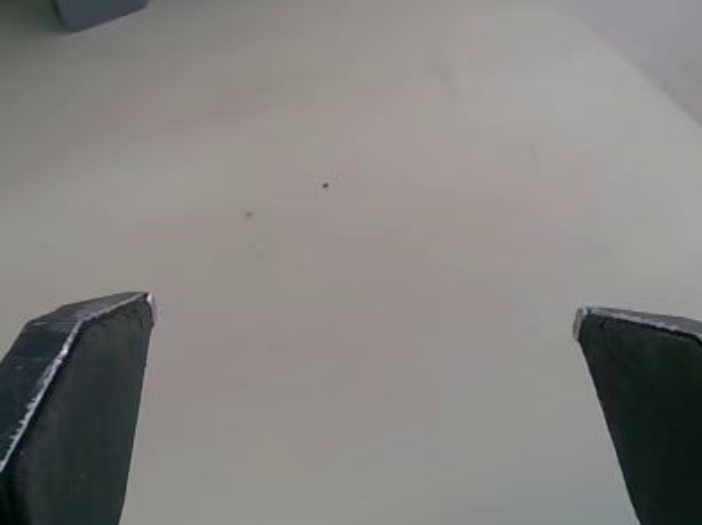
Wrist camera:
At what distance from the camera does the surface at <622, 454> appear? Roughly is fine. 0.09m
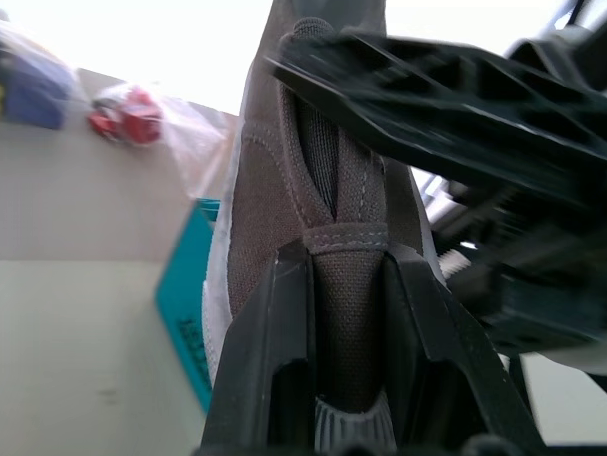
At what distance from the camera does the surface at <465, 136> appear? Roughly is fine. 0.07m
